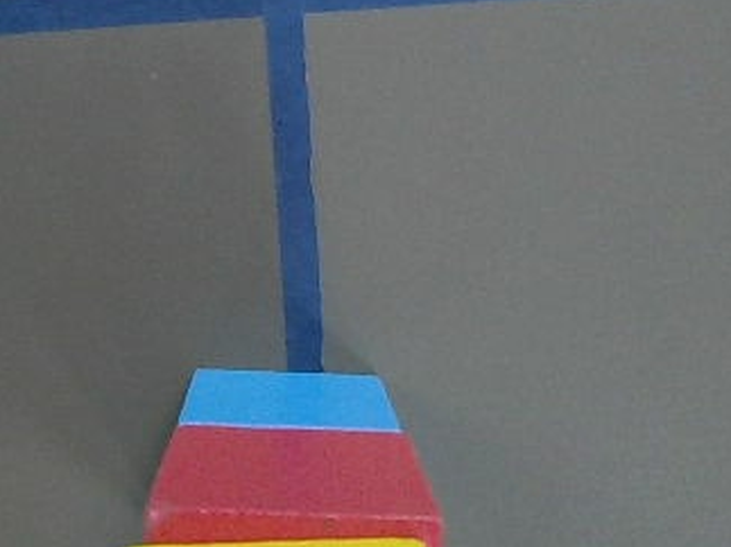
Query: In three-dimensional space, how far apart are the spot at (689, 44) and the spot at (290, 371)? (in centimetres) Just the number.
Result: 13.4
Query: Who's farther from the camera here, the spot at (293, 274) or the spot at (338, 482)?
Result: spot at (293, 274)
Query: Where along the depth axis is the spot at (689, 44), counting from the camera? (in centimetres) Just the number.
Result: 27.5
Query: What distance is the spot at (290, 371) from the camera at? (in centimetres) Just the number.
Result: 27.7
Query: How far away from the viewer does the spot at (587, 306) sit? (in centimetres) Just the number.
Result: 28.2
